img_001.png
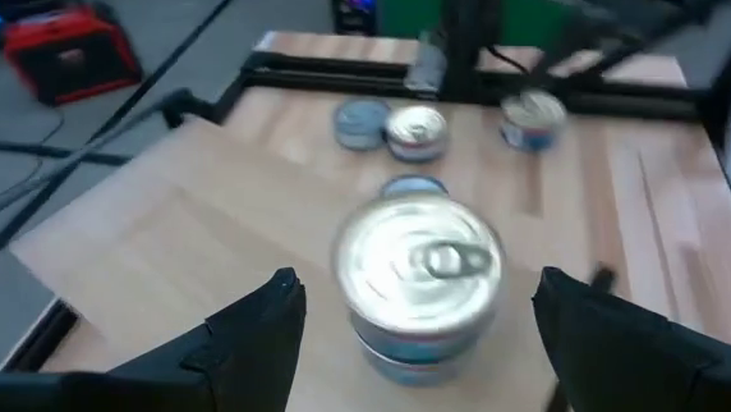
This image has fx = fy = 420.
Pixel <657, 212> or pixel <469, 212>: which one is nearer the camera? pixel <469, 212>
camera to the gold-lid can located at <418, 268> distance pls 201 mm
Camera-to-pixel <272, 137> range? 650 mm
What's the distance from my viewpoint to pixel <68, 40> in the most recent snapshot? 2228 mm
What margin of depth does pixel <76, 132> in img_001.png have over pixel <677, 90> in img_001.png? 1632 mm
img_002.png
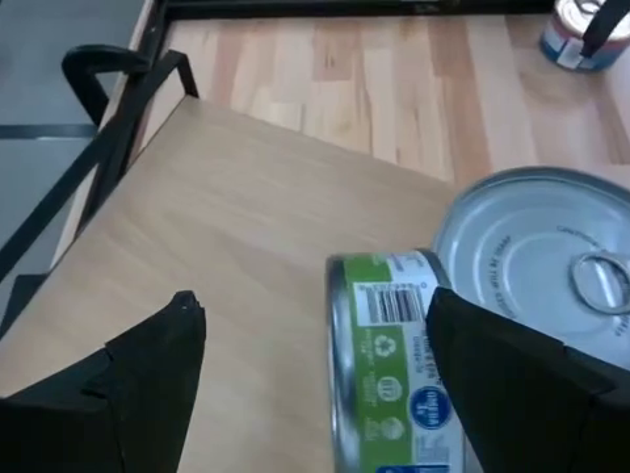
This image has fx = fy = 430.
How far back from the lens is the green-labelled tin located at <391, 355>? 108 mm
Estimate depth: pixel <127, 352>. 70 mm
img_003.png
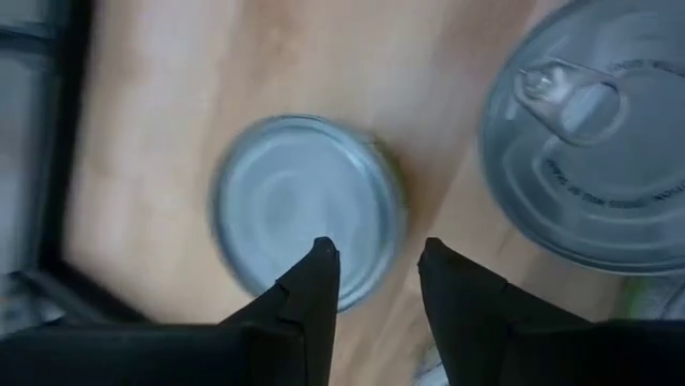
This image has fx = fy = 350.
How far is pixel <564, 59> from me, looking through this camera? 115 mm
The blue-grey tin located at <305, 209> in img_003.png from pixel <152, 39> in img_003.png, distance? 135 mm
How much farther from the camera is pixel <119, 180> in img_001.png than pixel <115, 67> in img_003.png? 178 mm
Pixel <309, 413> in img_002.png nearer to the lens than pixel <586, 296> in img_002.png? no
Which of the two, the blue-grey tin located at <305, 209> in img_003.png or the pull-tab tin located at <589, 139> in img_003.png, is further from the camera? the blue-grey tin
